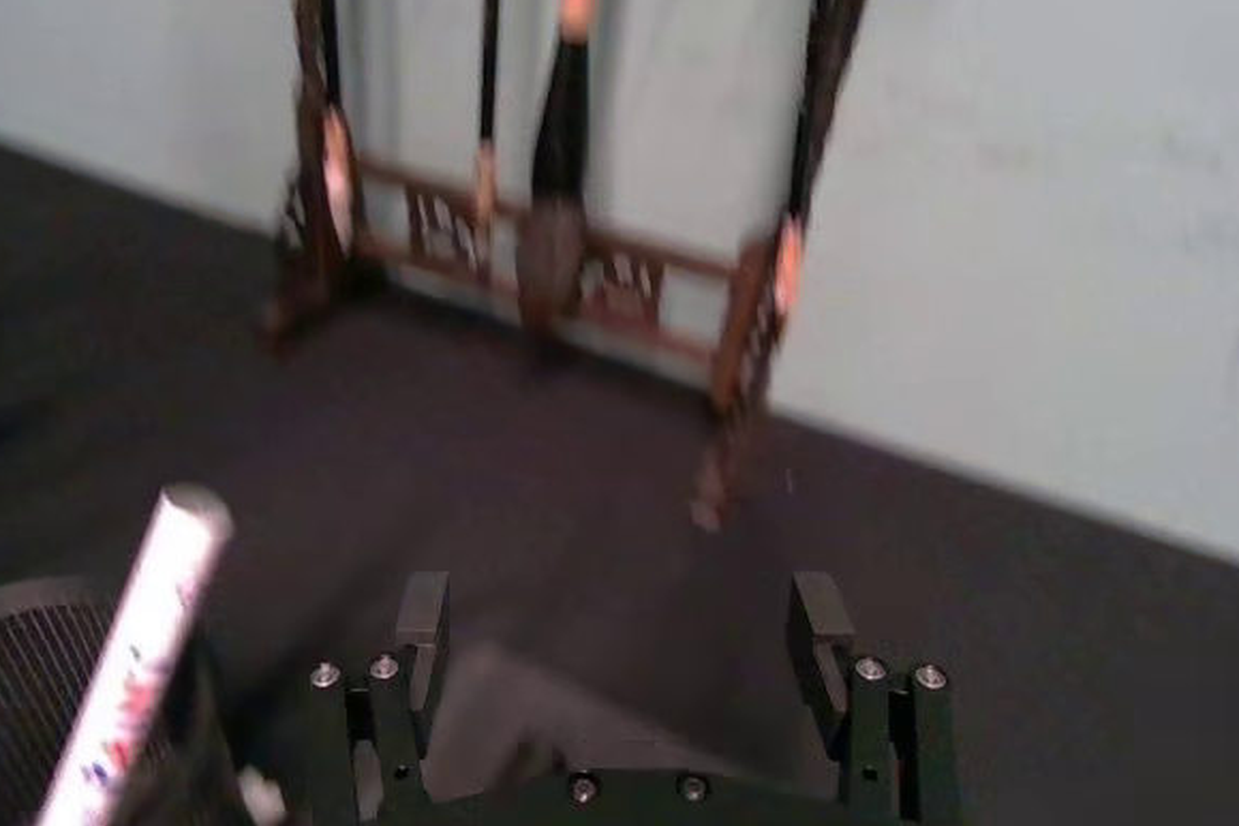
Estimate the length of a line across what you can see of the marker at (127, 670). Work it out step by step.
Physical span ≈ 1.7 cm
Endpoints: (99, 659), (167, 686)
Apparent span = sqrt((167 - 99)^2 + (686 - 659)^2) = 73 px
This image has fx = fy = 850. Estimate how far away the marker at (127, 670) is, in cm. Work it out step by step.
Depth = focal length * physical span / apparent span = 850 * 1.7 / 73 = 19.8 cm
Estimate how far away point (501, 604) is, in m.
0.341
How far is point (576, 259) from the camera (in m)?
0.381
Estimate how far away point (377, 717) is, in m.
0.132
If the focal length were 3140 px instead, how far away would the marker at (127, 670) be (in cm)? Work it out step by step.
Depth = focal length * physical span / apparent span = 3140 * 1.7 / 73 = 73.1 cm
